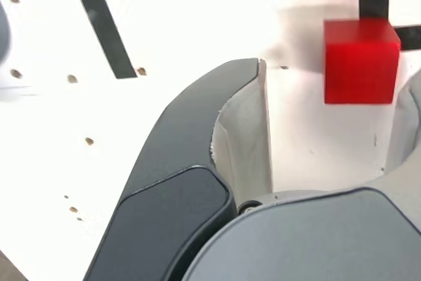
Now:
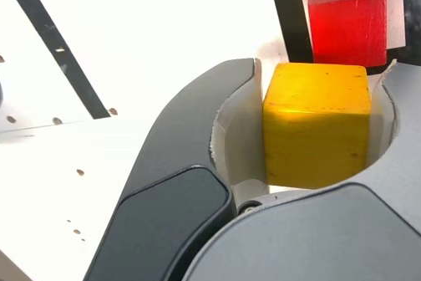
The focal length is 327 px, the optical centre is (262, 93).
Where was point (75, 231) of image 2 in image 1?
[72, 209]
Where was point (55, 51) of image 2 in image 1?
out of view
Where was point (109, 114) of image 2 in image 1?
[135, 75]
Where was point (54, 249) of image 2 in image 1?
[44, 229]
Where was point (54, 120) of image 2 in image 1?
[69, 77]
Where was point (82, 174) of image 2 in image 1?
[91, 143]
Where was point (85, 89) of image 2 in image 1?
[112, 43]
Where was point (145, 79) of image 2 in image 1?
[187, 34]
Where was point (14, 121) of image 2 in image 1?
[20, 76]
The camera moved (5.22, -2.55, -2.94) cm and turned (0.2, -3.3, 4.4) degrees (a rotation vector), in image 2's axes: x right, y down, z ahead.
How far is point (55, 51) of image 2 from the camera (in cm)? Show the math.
Same point in image 1: out of view, so can't triangulate
Depth ~ 26.3 cm
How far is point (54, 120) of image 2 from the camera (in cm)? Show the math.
Same point in image 1: (69, 77)
Lens distortion: small
Without the rotation = (69, 77) rotated by (-0.2, 3.3, -4.4) degrees = (93, 92)
Disparity in x = 93 - 54 = 39 px
Pixels from centre = 93 - 262 = -169 px
Depth = (focal length * move right - pixels from centre * move ahead) / disparity = (327 * 5.22 - (-169) * (-2.94)) / 39 = (1706.94 - 496.86) / 39 = 1210.08 / 39 = 31.0 cm
